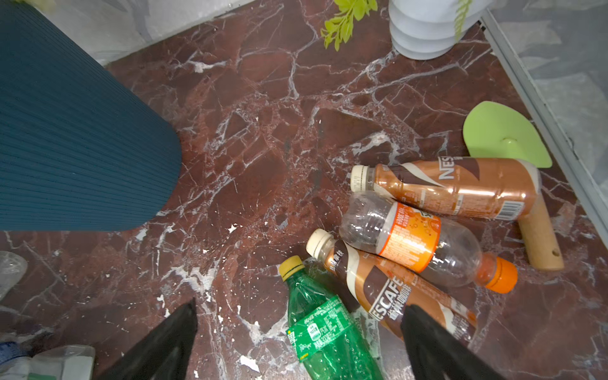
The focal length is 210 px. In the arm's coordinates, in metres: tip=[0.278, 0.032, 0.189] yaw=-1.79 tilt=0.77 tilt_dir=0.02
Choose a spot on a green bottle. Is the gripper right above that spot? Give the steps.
Green bottle: pixel (322, 328)
Where the gripper would land: (330, 278)
Gap right in the picture: about -0.007 m
Gap up in the picture: about -0.043 m
Picture right, in the arm's axes = (cos(yaw), sin(yaw)) = (cos(-1.79), sin(-1.79)) = (-0.217, -0.976)
Picture up, in the arm's axes = (-sin(yaw), cos(yaw)) = (0.976, -0.217)
Move = gap right * picture right + gap up * picture up = -0.007 * (-0.217, -0.976) + (-0.043) * (0.976, -0.217) = (-0.040, 0.016) m
Target = tip + move = (0.278, 0.032) + (-0.040, 0.016) = (0.238, 0.048) m
Distance to move = sqrt((-0.040)^2 + 0.016^2) = 0.043 m
Lined up (within 0.02 m)? 0.043 >= 0.02, so no
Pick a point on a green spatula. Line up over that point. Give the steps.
Green spatula: pixel (503, 135)
Where the gripper would land: (330, 278)
Gap right in the picture: about 0.209 m
Gap up in the picture: about 0.154 m
Picture right, in the arm's axes = (cos(yaw), sin(yaw)) = (cos(-1.79), sin(-1.79)) = (-0.217, -0.976)
Picture up, in the arm's axes = (-sin(yaw), cos(yaw)) = (0.976, -0.217)
Move = gap right * picture right + gap up * picture up = 0.209 * (-0.217, -0.976) + 0.154 * (0.976, -0.217) = (0.105, -0.237) m
Target = tip + move = (0.278, 0.032) + (0.105, -0.237) = (0.383, -0.205) m
Distance to move = sqrt(0.105^2 + (-0.237)^2) = 0.259 m
Lined up to begin with (within 0.02 m)? 0.259 >= 0.02, so no
